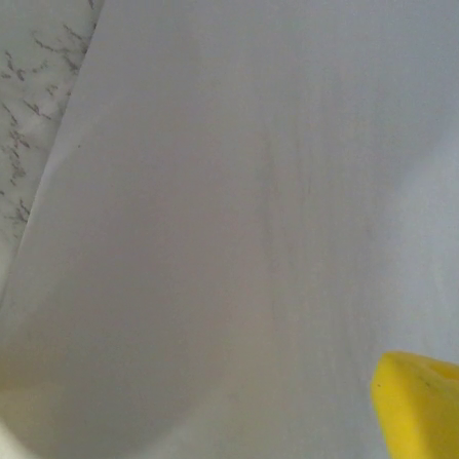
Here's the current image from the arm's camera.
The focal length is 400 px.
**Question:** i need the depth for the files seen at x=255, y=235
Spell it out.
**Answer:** One hundred seventeen millimetres.

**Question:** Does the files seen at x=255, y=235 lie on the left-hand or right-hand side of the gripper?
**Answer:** Right.

